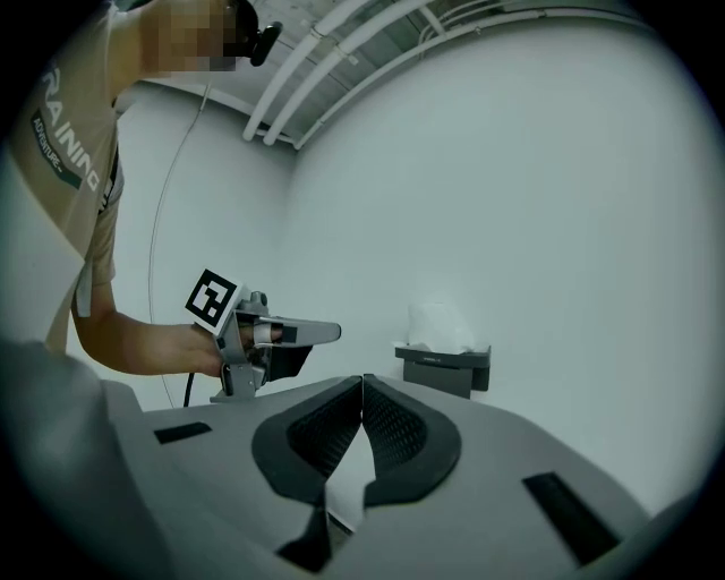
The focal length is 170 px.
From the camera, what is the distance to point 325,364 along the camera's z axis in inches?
23.79

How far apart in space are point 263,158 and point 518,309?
172.4 centimetres

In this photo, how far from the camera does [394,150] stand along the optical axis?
52.2 centimetres

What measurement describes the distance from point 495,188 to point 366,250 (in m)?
0.397

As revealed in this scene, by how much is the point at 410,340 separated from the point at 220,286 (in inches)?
12.81

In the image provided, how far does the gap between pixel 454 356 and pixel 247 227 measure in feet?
4.154

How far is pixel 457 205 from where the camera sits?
1.203ft

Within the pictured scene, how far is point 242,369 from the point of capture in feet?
0.518

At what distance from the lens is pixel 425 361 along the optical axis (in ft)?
0.904

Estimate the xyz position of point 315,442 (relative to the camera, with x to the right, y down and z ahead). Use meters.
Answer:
(-0.022, 0.069, 0.060)

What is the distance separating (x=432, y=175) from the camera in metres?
0.418

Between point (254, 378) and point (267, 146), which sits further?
point (267, 146)

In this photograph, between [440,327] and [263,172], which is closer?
[440,327]

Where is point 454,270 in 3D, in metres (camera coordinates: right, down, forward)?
(0.205, -0.042, 0.358)

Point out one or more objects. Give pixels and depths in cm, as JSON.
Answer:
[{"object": "holder", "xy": [446, 366], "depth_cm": 25.7}, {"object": "roll", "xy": [438, 324], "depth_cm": 29.4}]

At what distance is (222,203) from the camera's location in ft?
2.774

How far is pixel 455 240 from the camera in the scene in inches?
14.28

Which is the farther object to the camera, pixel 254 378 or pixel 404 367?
pixel 404 367
